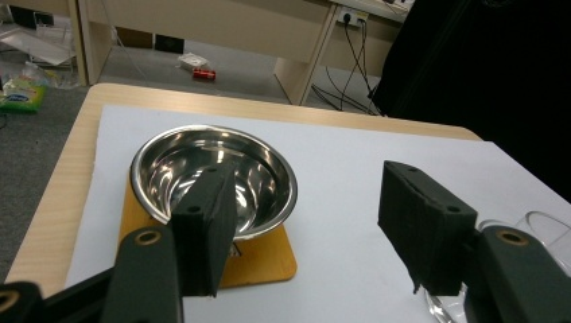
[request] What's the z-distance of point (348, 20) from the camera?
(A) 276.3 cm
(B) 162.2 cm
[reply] B
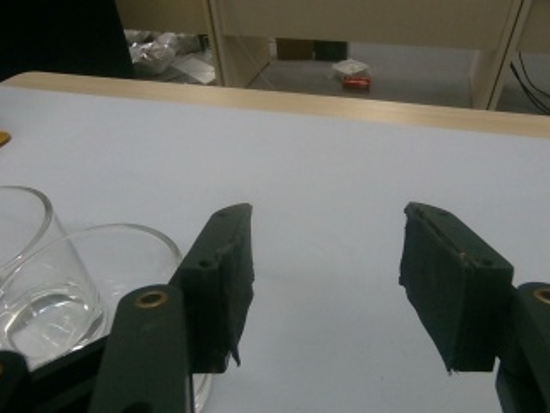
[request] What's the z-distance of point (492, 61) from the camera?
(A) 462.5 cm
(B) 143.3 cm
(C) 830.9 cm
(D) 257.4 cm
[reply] B
